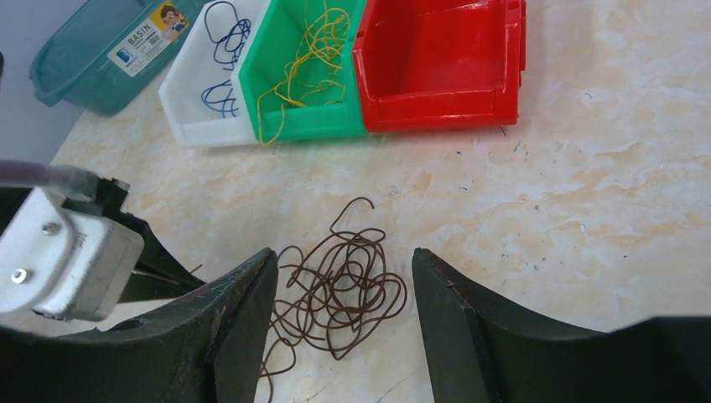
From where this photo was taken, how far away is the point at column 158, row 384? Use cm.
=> 5.8 cm
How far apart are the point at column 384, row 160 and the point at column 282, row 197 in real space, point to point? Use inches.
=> 4.2 in
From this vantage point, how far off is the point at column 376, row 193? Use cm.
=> 31.5 cm
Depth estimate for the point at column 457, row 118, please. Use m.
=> 0.274 m
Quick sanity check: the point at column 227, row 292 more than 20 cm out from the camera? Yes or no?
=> no
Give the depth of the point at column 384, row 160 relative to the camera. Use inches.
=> 12.9 in
